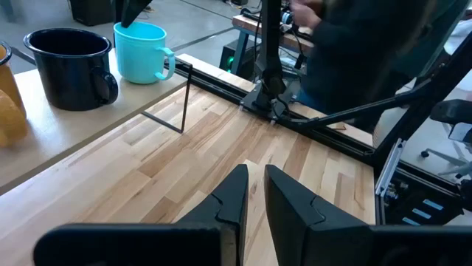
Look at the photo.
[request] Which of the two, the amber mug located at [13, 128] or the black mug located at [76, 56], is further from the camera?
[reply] black mug
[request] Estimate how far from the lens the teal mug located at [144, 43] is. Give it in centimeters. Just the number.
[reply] 40.4
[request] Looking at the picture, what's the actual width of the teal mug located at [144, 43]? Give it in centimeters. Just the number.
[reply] 9.3
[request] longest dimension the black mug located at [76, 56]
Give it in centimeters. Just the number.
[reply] 12.9
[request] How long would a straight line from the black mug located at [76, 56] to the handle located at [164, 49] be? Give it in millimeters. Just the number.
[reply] 149
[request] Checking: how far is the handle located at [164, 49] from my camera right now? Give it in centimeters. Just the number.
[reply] 42.1
